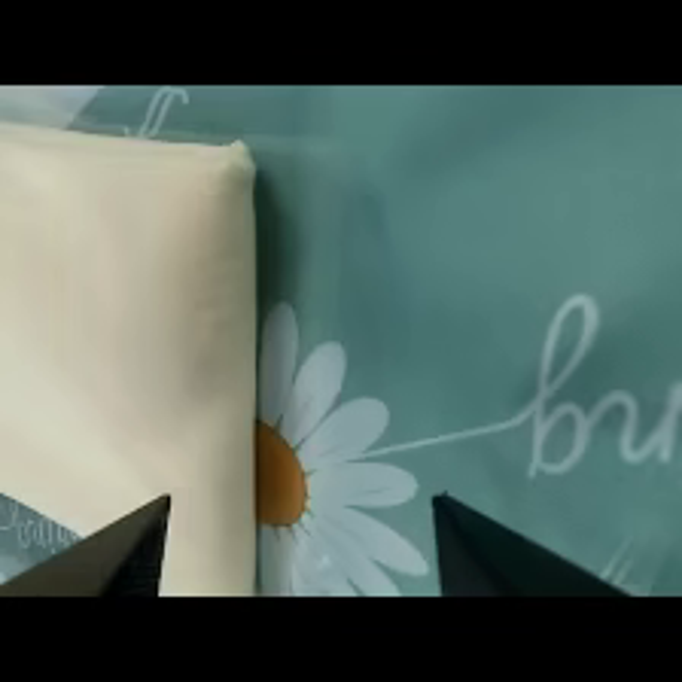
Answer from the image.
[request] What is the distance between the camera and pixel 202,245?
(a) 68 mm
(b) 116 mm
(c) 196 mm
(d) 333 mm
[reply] c
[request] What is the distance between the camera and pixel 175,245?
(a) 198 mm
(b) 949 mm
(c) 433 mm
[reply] a
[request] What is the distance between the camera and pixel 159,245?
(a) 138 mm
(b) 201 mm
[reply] b
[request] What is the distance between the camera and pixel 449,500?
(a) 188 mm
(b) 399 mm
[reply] a
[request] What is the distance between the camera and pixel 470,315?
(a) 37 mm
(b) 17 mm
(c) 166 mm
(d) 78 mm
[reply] c
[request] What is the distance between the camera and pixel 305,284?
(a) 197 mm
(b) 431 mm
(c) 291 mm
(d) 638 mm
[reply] a
